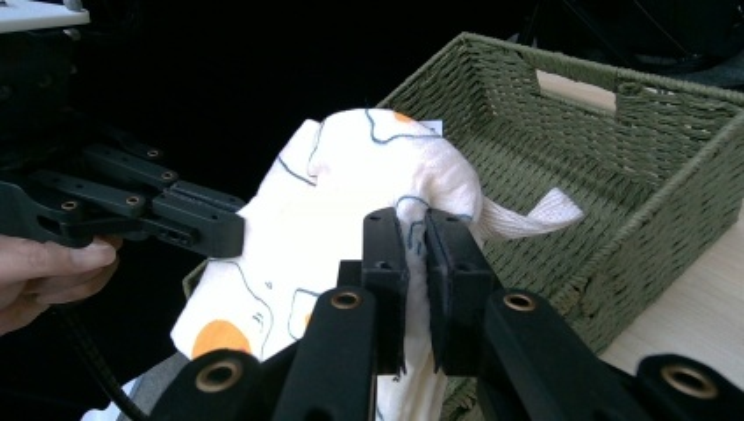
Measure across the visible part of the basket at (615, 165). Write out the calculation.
Real size: about 27.1 cm
Edges: (474, 35), (693, 260)
Apparent size = sqrt((693 - 474)^2 + (260 - 35)^2) = 314 px
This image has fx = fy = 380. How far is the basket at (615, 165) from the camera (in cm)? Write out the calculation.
Depth = focal length * real size / apparent size = 380 * 27.1 / 314 = 32.8 cm
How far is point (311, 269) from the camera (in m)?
0.16
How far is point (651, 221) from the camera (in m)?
0.21
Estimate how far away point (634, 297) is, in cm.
25.5
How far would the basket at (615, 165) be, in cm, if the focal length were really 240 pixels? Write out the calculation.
Depth = focal length * real size / apparent size = 240 * 27.1 / 314 = 20.7 cm
